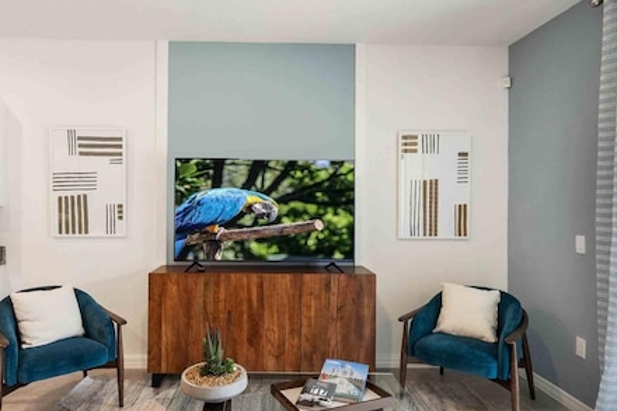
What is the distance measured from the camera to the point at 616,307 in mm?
2422

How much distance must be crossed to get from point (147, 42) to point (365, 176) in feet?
6.70

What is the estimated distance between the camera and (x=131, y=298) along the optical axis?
3.43 m

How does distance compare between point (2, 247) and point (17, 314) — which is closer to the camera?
point (17, 314)

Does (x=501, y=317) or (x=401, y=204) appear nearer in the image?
(x=501, y=317)

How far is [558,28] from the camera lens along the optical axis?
3.16 metres

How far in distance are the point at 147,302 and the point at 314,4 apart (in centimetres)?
242

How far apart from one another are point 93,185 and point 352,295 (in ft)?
7.11

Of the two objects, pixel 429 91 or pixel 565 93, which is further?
pixel 429 91

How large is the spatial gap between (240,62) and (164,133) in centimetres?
83

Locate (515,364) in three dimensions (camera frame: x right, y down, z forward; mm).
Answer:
(1166, 904, 2624)

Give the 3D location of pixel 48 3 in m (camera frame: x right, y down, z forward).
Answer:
(-1.68, -1.30, 2.72)

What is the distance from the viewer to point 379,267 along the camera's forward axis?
3.67 m

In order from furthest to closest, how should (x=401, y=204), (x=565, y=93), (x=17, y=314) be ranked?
(x=401, y=204), (x=565, y=93), (x=17, y=314)

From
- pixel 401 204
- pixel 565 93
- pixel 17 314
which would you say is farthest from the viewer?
pixel 401 204

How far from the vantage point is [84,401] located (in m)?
2.79

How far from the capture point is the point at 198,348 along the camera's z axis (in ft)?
9.81

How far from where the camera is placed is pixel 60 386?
300 cm

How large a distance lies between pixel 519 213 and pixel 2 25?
13.5 ft

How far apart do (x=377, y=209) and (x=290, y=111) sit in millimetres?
1062

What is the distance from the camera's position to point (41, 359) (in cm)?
242

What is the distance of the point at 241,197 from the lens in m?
3.32

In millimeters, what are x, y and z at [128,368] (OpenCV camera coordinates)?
(-1438, 1294, 3389)
